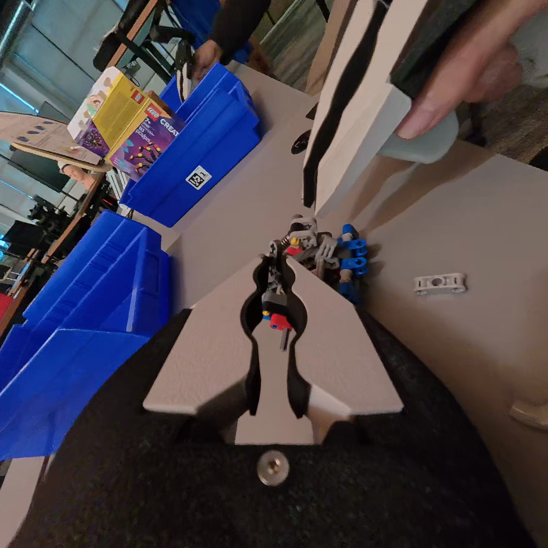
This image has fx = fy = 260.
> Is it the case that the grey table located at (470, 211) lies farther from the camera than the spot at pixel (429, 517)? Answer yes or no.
Yes.
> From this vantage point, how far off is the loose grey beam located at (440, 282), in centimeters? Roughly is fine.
Maybe 14 cm.
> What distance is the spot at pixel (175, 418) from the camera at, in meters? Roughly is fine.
Depth: 0.06 m.
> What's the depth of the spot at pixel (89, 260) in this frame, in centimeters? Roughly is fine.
Approximately 40 cm.
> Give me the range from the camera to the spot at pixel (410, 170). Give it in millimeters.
Its depth is about 193 mm.
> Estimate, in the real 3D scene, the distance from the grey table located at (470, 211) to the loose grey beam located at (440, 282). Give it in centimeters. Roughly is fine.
They're about 5 cm apart.
